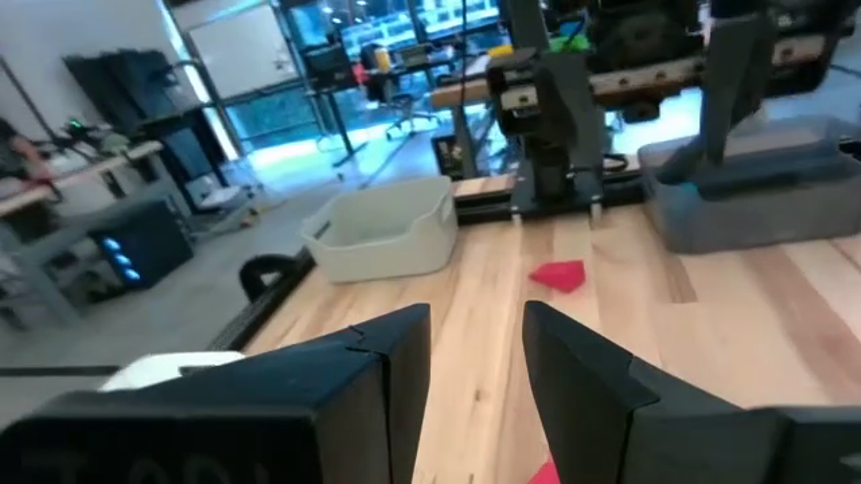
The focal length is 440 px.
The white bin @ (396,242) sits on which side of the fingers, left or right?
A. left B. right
A
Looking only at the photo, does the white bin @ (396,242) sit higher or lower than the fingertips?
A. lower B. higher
B
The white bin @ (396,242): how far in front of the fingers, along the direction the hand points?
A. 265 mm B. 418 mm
B
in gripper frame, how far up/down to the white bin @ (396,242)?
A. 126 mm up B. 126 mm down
B
